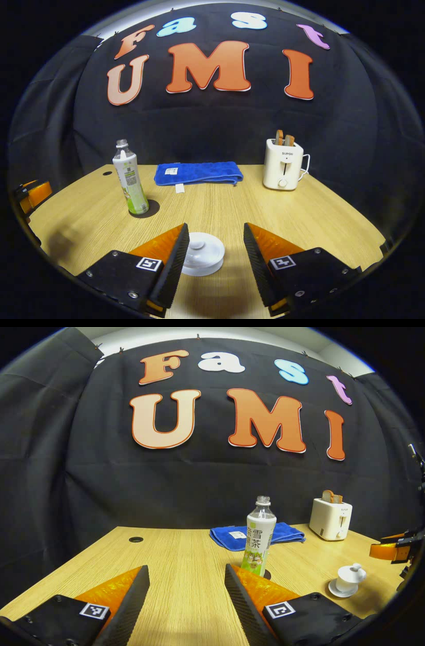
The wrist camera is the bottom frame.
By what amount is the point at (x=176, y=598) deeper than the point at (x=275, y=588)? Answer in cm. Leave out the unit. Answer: 15.7
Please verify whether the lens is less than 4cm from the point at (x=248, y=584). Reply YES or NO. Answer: NO.
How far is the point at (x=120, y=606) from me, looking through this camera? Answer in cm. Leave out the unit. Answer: 6.2
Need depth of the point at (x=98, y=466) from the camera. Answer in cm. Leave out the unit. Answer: 61.2
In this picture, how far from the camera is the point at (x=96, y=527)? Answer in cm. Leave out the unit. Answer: 62.0
